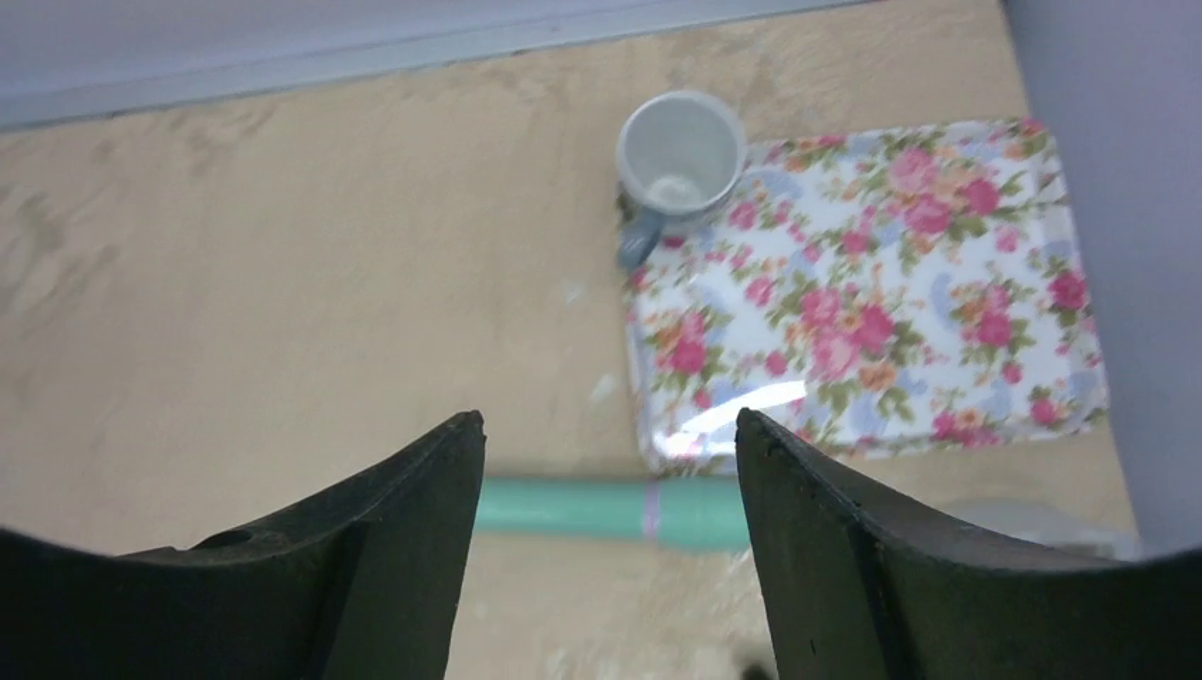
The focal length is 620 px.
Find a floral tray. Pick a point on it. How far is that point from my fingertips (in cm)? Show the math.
Where the fingertips would meet: pixel (604, 457), depth ~ 14.8 cm
Floral tray: pixel (878, 299), depth ~ 40.7 cm
Ahead = object depth - fingertip depth = 40.7 - 14.8 = 25.9 cm
Right of the fingertips ~ 17.8 cm
Down from the fingertips ~ -5.8 cm
Straight-line distance = sqrt(ahead**2 + right**2 + down**2) = sqrt(25.9**2 + 17.8**2 + (-5.8)**2) = 32.0 cm
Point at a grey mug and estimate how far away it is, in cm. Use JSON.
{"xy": [679, 155], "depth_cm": 33.7}
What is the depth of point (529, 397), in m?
0.409
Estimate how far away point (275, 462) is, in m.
0.407
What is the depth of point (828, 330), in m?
0.405
